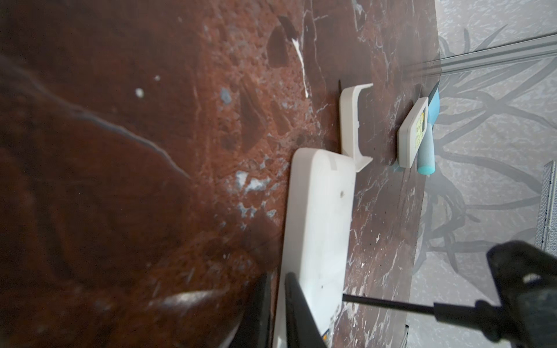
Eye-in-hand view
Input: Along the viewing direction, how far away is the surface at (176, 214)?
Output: 64 millimeters
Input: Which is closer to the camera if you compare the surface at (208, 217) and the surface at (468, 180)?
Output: the surface at (208, 217)
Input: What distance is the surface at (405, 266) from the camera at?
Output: 438 millimeters
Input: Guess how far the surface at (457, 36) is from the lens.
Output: 487 millimeters
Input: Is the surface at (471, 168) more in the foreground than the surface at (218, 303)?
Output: no
